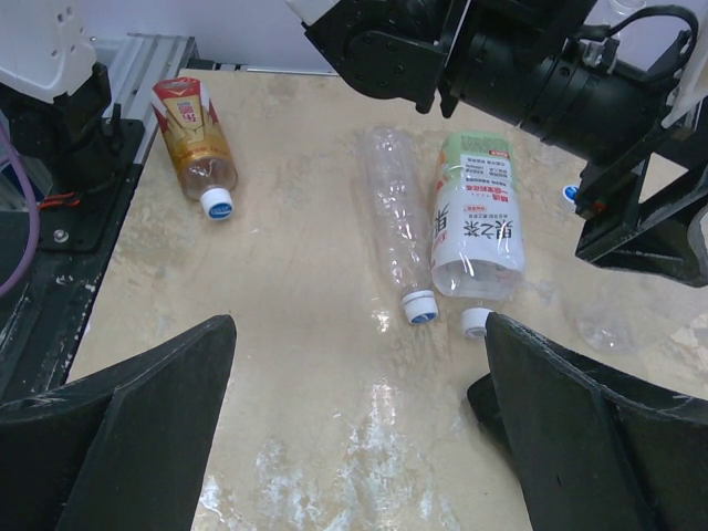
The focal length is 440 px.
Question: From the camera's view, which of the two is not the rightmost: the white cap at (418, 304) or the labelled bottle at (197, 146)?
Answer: The labelled bottle

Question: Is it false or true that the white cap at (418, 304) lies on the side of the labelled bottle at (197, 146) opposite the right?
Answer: False

